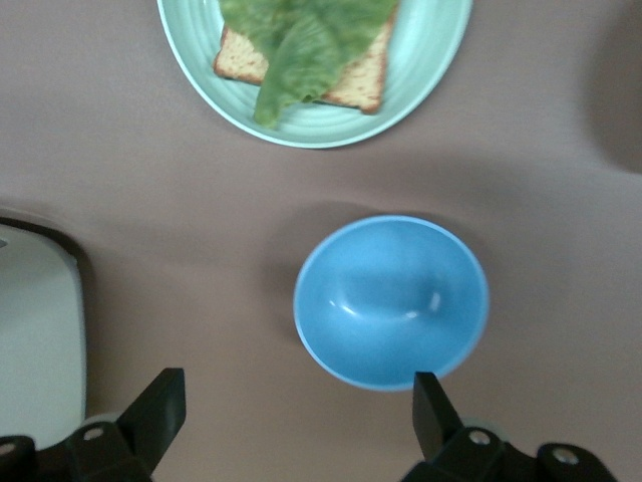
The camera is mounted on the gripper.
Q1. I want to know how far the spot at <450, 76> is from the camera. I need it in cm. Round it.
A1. 28

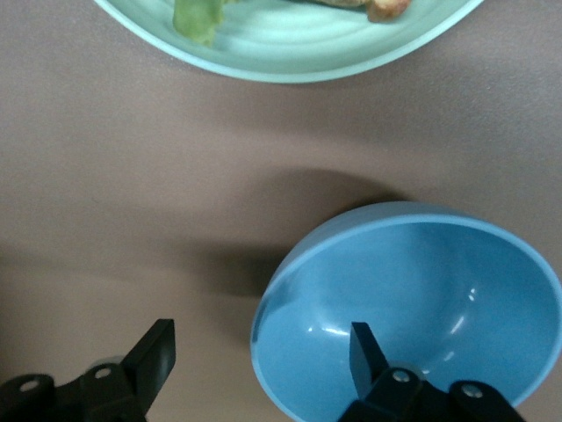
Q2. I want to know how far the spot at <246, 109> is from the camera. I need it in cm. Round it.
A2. 16

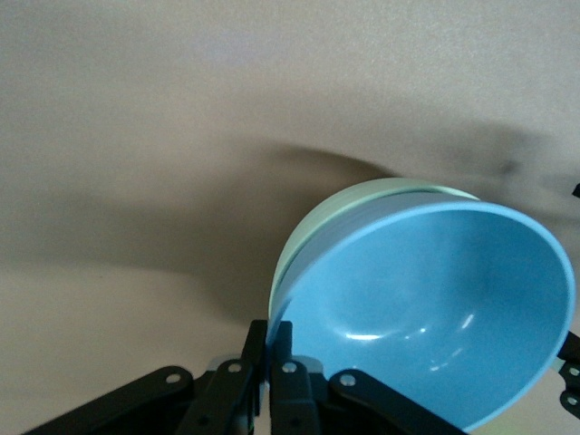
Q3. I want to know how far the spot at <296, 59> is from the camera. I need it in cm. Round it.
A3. 18

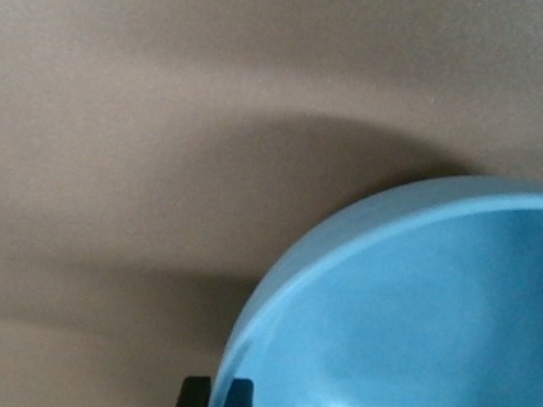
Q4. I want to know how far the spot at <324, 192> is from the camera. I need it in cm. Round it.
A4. 18

